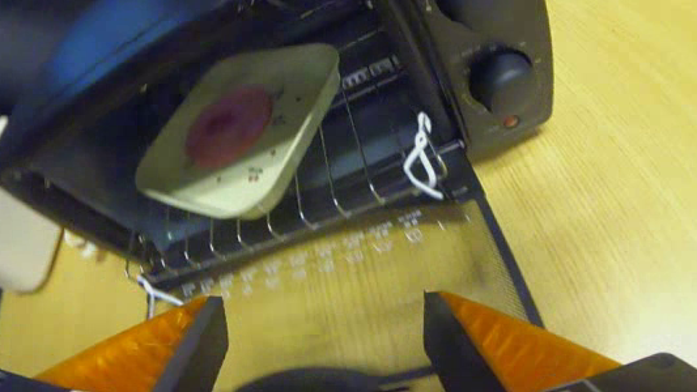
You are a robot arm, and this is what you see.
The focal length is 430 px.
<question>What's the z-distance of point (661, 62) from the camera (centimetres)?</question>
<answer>Approx. 25.3 centimetres</answer>
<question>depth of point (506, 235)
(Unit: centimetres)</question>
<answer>Approx. 25.7 centimetres</answer>
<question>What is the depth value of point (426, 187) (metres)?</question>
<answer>Approx. 0.238 metres</answer>
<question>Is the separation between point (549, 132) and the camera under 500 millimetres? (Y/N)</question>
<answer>Y</answer>
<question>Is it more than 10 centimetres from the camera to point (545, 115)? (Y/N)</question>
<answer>Y</answer>
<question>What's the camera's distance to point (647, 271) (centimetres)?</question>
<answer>Approx. 20.2 centimetres</answer>
